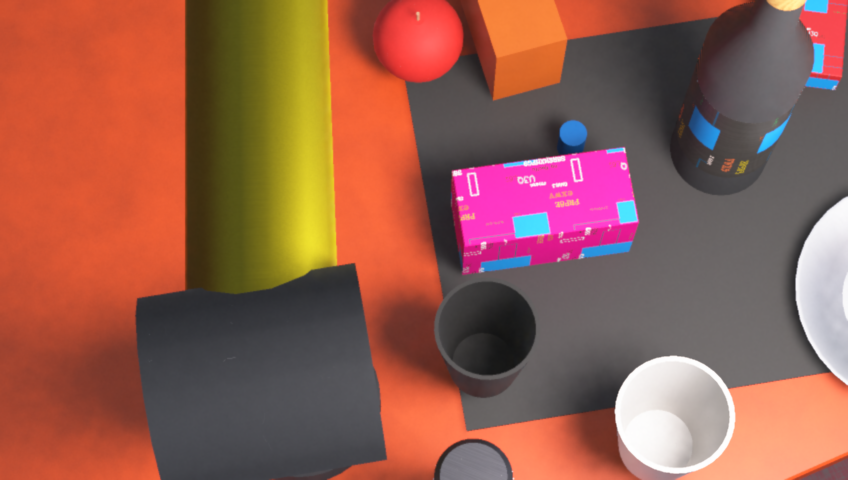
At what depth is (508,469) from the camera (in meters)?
1.234

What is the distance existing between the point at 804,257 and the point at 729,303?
0.216ft

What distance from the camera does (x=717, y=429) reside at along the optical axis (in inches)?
51.36

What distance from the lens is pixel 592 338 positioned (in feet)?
4.584

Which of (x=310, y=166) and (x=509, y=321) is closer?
(x=310, y=166)

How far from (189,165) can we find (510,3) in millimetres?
595

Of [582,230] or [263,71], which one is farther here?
[582,230]

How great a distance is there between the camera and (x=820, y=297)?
139.4 cm

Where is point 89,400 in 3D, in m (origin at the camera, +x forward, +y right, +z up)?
(1.385, -0.251, -0.120)

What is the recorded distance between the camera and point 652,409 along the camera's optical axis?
137.6 cm

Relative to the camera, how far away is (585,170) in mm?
1364

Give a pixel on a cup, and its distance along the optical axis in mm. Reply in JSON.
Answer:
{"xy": [486, 334], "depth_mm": 1394}

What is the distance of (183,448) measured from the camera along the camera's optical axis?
77.7cm

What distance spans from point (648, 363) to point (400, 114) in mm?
306

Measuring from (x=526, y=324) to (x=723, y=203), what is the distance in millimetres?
210

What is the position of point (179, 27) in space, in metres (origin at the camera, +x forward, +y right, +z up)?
(1.481, -0.196, 0.170)

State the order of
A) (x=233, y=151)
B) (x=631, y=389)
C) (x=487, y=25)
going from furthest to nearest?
(x=487, y=25) > (x=631, y=389) > (x=233, y=151)

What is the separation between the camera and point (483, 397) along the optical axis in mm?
1381

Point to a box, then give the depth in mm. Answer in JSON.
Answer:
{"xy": [543, 210], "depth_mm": 1354}
